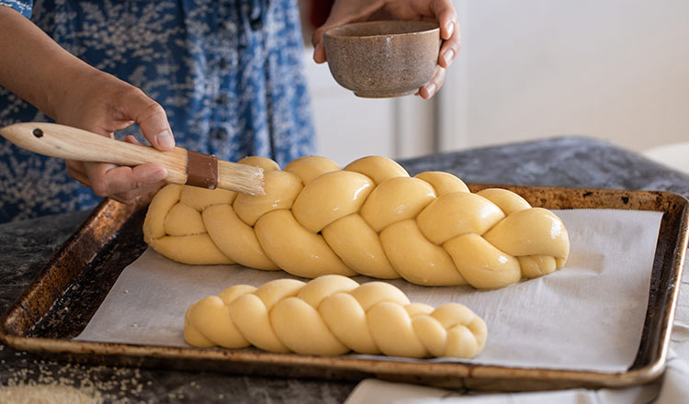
Roughly how long would you say the parchment paper is in inches?
Answer:
16.1 inches
Please tell me how long the large braided dough loaf at pixel (360, 226) is. Report lengths in inches.
Answer:
12.9 inches
Where along the depth axis is the parchment paper, counting from the camera in inches?
Answer:
30.6 inches
How long would the ceramic bowl at pixel (383, 56) be if I held it up to a ruler in inches?
Answer:
3.4 inches
